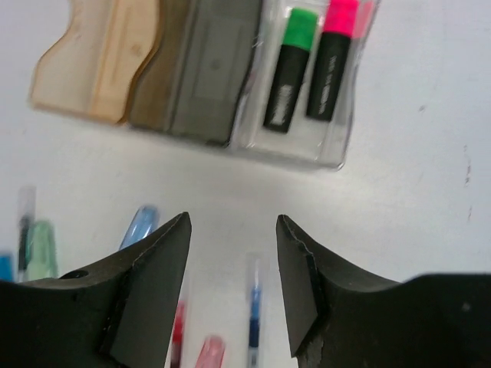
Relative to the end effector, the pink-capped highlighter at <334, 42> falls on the right.
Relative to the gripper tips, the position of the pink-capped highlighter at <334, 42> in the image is higher.
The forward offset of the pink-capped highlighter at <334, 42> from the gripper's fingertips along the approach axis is 15.8 cm.
